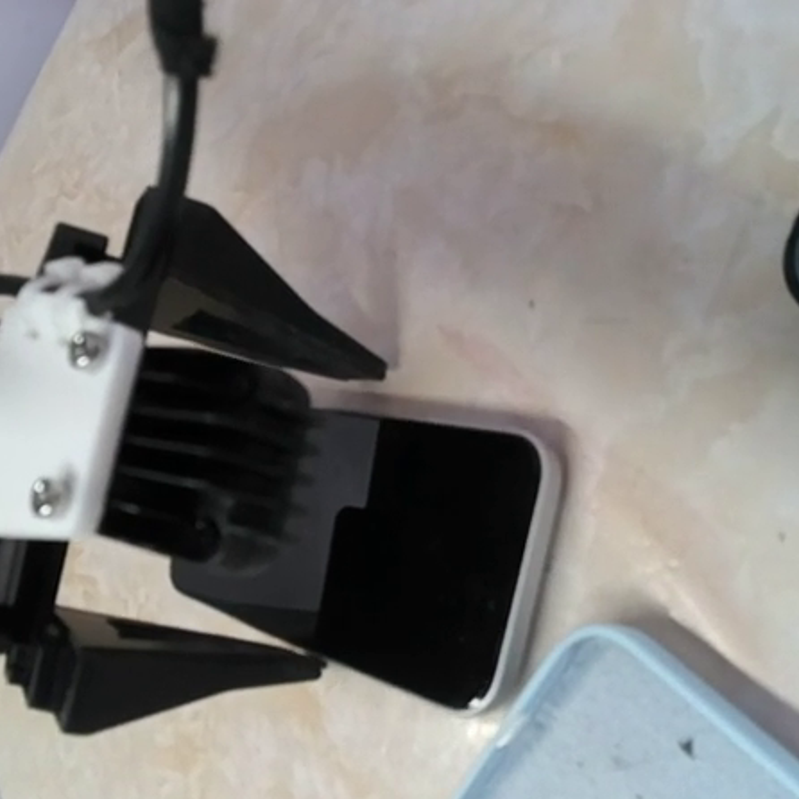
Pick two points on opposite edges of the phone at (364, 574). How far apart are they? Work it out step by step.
Actual size ≈ 7.0 cm
Edge pixels: (331, 658), (425, 422)
Apparent size = √((425 − 331)² + (658 − 422)²) = 254 px
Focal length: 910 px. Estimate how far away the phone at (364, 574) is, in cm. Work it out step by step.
Depth = focal length × actual size ÷ apparent size = 910 × 7.0 ÷ 254 = 25.1 cm
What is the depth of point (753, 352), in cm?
18.8
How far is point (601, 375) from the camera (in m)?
0.216
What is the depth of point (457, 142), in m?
0.267
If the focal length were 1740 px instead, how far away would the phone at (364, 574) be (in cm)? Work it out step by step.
Depth = focal length × actual size ÷ apparent size = 1740 × 7.0 ÷ 254 = 48.0 cm
